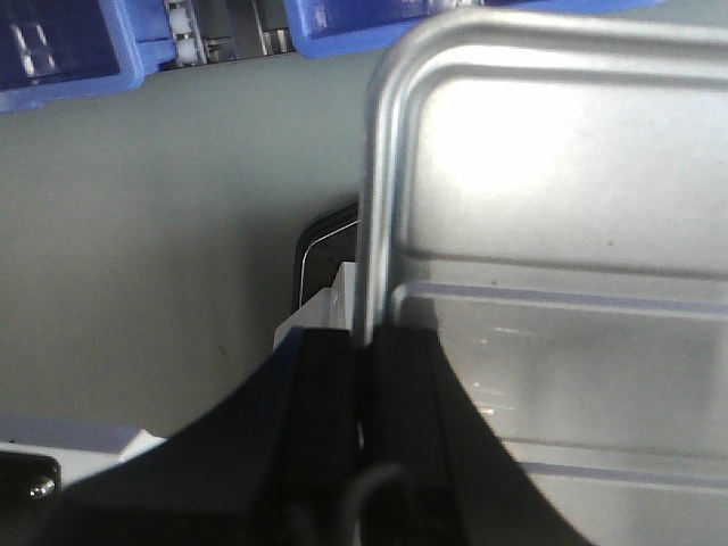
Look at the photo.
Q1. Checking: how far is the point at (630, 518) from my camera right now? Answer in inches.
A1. Approx. 6.2 inches.

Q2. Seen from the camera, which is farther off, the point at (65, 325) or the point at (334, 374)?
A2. The point at (65, 325).

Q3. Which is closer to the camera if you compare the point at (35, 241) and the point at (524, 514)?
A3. The point at (524, 514).

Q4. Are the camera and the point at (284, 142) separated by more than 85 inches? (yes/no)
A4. No.

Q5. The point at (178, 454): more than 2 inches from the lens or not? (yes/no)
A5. Yes.

